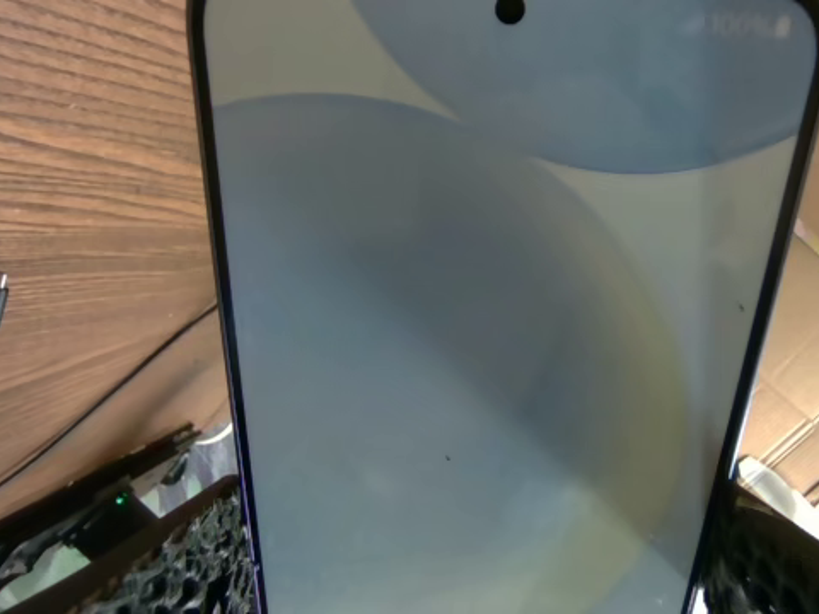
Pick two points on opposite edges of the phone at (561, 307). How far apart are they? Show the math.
True size ≈ 7.5 cm
Endpoints: (220, 307), (770, 307)
Size in the image = 770 − 220 = 550 px
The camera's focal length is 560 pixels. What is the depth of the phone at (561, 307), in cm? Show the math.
Depth = focal length × true size / size in the image = 560 × 7.5 / 550 = 7.6 cm
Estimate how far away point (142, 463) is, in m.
0.564
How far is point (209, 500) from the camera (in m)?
0.080
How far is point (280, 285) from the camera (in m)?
0.076
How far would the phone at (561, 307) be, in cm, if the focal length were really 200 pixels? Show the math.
Depth = focal length × true size / size in the image = 200 × 7.5 / 550 = 2.7 cm
